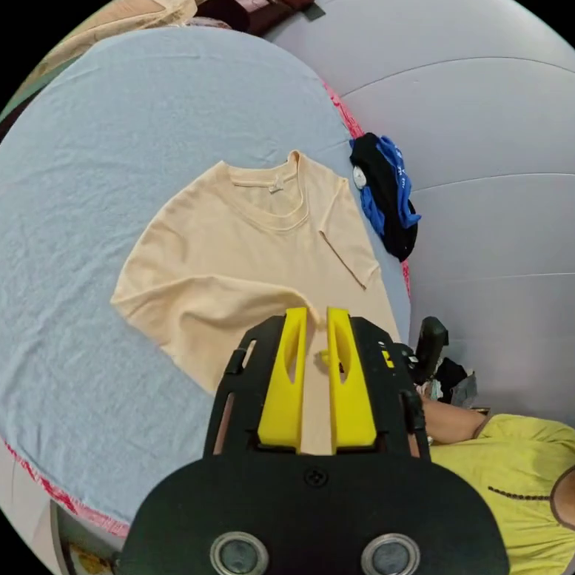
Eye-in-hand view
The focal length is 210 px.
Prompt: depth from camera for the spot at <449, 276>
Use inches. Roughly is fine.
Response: About 45 inches

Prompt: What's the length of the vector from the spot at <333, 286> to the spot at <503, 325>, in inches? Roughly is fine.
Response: About 65 inches

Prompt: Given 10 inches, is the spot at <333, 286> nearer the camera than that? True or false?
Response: False

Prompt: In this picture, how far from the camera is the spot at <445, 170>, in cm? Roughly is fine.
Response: About 82 centimetres

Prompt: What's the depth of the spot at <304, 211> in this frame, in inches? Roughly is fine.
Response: About 17 inches

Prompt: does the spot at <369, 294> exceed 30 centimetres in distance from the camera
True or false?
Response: True

